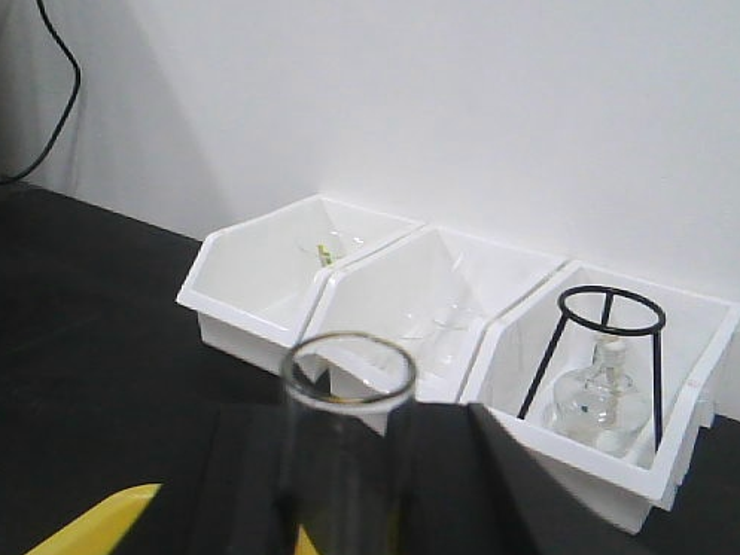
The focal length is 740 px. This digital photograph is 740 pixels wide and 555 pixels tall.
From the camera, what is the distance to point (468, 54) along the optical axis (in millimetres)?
732

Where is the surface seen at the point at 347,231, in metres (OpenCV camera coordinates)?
(-0.026, -0.055, 0.867)

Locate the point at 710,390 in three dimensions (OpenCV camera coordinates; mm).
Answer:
(284, 94, 633)

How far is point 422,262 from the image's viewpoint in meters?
0.784

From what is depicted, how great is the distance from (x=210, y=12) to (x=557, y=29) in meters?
0.442

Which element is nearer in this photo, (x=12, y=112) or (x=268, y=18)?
(x=268, y=18)

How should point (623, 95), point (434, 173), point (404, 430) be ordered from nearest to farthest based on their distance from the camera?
point (404, 430)
point (623, 95)
point (434, 173)

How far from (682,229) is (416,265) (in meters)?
0.255

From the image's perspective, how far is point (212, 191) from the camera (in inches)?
39.30

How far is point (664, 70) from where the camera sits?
2.098 ft

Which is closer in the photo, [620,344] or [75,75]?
[620,344]

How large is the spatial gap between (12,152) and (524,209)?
91.8 cm

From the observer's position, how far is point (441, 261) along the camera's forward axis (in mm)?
803

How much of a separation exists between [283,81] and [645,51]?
16.15 inches

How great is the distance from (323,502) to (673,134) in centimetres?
63.9

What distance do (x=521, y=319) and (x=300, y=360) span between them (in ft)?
1.717

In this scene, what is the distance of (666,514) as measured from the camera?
573mm

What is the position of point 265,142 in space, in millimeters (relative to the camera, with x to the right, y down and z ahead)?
(-131, -171, 917)

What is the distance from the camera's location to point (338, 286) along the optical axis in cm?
67.0

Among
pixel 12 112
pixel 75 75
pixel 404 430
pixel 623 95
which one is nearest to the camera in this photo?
pixel 404 430

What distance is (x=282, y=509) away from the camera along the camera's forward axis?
0.088 m

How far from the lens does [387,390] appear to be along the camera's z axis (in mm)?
105

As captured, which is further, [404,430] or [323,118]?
[323,118]
